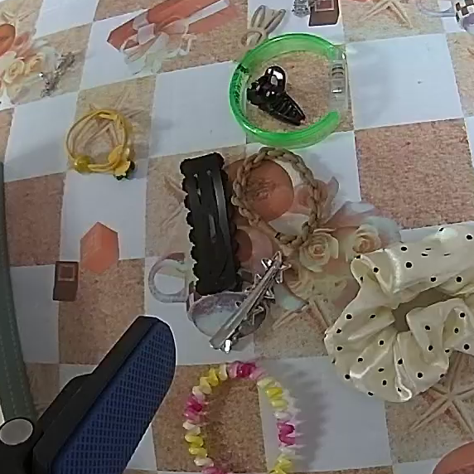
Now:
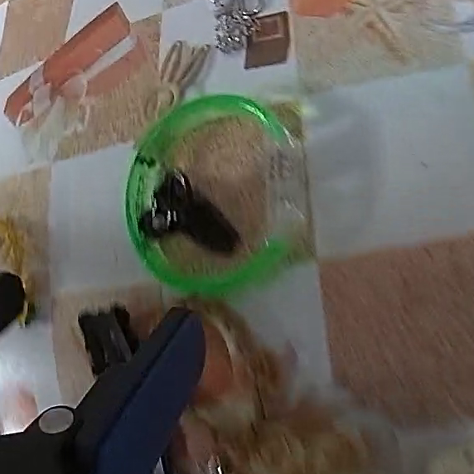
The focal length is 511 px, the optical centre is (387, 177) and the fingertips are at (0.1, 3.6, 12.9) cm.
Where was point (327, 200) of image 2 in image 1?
[360, 98]
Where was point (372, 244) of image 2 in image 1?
[387, 122]
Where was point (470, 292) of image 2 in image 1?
[445, 151]
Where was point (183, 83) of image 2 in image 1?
[268, 29]
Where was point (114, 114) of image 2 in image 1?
[212, 45]
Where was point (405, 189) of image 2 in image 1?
[407, 94]
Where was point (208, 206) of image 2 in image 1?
[287, 97]
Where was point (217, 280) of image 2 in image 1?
[289, 139]
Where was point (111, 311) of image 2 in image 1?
[212, 155]
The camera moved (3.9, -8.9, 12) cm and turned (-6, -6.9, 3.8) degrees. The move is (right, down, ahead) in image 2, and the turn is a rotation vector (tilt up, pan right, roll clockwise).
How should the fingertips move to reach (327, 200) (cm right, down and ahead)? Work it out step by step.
In image 1: (360, 98)
Lens distortion: small
Corrected for the turn = (360, 98) rotated by (6, 6.9, -3.8) degrees = (415, 42)
Parallax in y = 42 - 200 = -158 px
Pixels from centre = 42 - 177 = -135 px
Depth = (focal length · move down - pixels from centre · move ahead) / parallax = (511 · (-8.9) - (-135) · 12) / (-158) = (-4547.9 - (-1620)) / (-158) = -2927.9 / (-158) = 18.5 cm
Right of the camera = (x - centre x) · depth / focal length = (327 - 387) · 18.5 / 511 = -2.2 cm
Down from the camera = (y - centre y) · depth / focal length = (200 - 177) · 18.5 / 511 = 0.8 cm
From the fingertips = (right, down, depth) - fingertips = (-2.2, 0.8, 18.5) - (0.1, 3.6, 12.9) = (-2.3, -2.8, 5.6) cm
Between the fingers? no
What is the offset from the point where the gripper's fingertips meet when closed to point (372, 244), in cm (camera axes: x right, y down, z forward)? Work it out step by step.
In image 1: (387, 122)
Lens distortion: small
Corrected for the turn = (387, 122) rotated by (6, 6.9, -3.8) degrees = (444, 64)
Parallax in y = 64 - 244 = -180 px
Pixels from centre = 64 - 177 = -113 px
Depth = (focal length · move down - pixels from centre · move ahead) / parallax = (511 · (-8.9) - (-113) · 12) / (-180) = (-4547.9 - (-1356)) / (-180) = -3191.9 / (-180) = 17.7 cm
Right of the camera = (x - centre x) · depth / focal length = (372 - 387) · 17.7 / 511 = -0.5 cm
Down from the camera = (y - centre y) · depth / focal length = (244 - 177) · 17.7 / 511 = 2.3 cm
From the fingertips = (right, down, depth) - fingertips = (-0.5, 2.3, 17.7) - (0.1, 3.6, 12.9) = (-0.6, -1.3, 4.8) cm
Between the fingers? no
